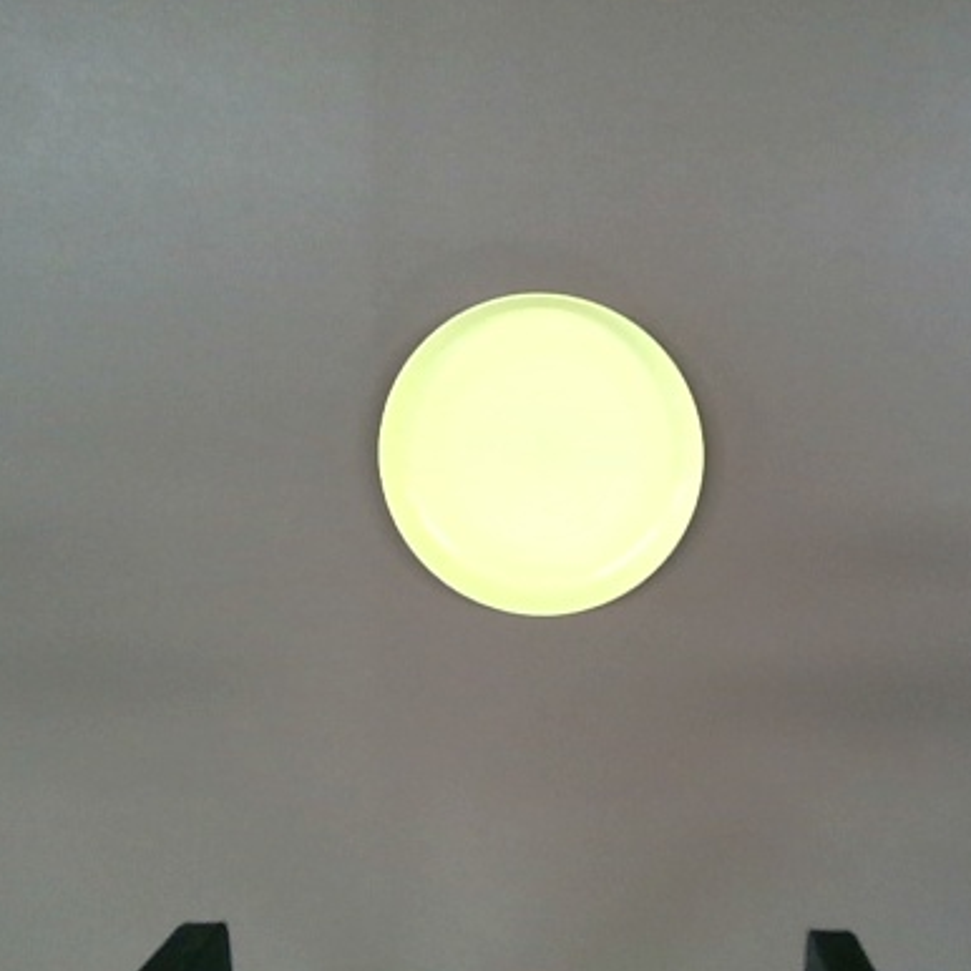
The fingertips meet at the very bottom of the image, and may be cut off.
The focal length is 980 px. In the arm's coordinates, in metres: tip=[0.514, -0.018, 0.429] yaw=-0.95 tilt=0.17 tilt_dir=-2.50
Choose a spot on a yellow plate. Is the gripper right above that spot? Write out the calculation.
Yellow plate: pixel (539, 431)
Where the gripper would land: (563, 496)
Error right in the picture: about -0.013 m
Error up in the picture: about 0.038 m
Picture right, in the arm's axes = (cos(yaw), sin(yaw)) = (cos(-0.95), sin(-0.95)) = (0.582, -0.813)
Picture up, in the arm's axes = (-sin(yaw), cos(yaw)) = (0.813, 0.582)
Move = error right * picture right + error up * picture up = -0.013 * (0.582, -0.813) + 0.038 * (0.813, 0.582) = (0.023, 0.033) m
Target = tip + move = (0.514, -0.018) + (0.023, 0.033) = (0.537, 0.015) m
Length of the move = sqrt(0.023^2 + 0.033^2) = 0.040 m
Lined up (within 0.02 m)? 0.040 >= 0.02, so no
